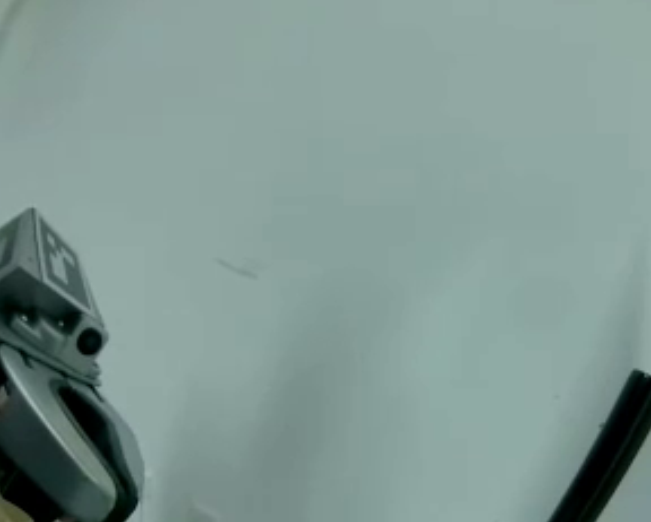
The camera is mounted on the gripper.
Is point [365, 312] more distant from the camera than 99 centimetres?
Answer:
No.
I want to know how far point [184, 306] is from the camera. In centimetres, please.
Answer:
85.4 centimetres.
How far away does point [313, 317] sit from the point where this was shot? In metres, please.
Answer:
0.712 metres.
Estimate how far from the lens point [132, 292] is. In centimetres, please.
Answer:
93.9 centimetres.
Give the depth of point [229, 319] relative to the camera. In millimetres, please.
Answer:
794 millimetres.
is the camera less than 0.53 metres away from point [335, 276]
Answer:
No.
